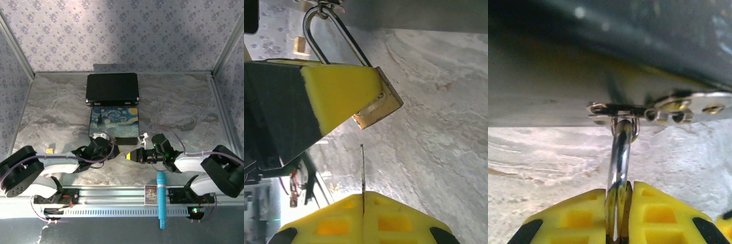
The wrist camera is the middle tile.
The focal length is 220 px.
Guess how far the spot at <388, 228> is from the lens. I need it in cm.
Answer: 7.4 cm from the camera.
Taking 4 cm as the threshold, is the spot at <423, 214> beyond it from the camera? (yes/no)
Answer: yes
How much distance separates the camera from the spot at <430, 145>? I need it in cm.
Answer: It's 13.6 cm away.
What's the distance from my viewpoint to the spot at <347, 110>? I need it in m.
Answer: It's about 0.108 m away.
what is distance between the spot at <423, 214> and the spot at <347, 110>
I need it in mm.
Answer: Roughly 59 mm in a straight line.
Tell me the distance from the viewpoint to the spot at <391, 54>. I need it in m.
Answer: Close to 0.174 m.
